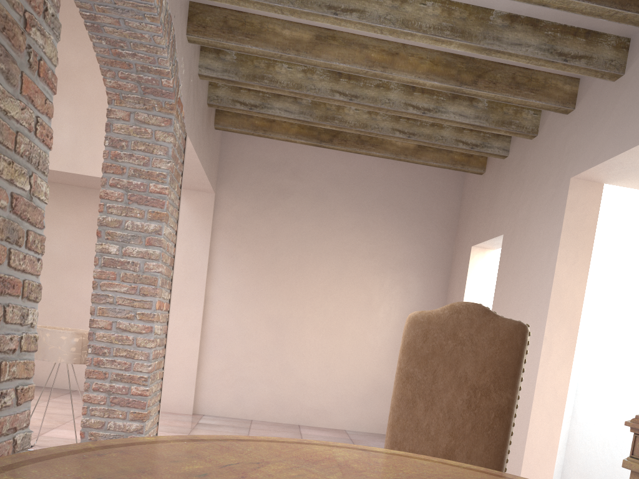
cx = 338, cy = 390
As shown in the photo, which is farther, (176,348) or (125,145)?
(176,348)

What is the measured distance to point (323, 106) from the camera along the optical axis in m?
4.58

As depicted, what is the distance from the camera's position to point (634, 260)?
7.67 metres

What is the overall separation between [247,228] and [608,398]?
17.9 feet

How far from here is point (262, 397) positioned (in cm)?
599

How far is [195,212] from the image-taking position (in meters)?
5.61

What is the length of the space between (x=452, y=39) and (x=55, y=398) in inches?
190

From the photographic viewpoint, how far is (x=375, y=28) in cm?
307

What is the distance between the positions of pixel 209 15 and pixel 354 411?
3800 millimetres

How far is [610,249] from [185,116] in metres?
6.78

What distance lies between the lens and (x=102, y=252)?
344 cm

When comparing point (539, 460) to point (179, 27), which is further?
point (539, 460)

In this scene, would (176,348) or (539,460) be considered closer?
(539,460)

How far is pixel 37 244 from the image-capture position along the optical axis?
170 centimetres

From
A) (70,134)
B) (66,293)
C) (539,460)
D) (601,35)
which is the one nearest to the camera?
(601,35)

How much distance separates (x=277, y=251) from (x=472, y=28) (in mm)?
3108

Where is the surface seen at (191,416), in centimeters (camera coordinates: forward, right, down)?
(573, -149, 27)

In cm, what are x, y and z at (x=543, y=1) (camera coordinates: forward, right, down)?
(265, 96, -182)

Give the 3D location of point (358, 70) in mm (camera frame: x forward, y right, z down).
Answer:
(3589, 126, -2030)

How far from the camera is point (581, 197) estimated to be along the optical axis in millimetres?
3712

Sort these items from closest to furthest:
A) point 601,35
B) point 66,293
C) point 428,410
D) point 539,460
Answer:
point 428,410 < point 601,35 < point 539,460 < point 66,293

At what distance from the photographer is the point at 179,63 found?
3326 mm

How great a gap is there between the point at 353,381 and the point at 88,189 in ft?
11.7
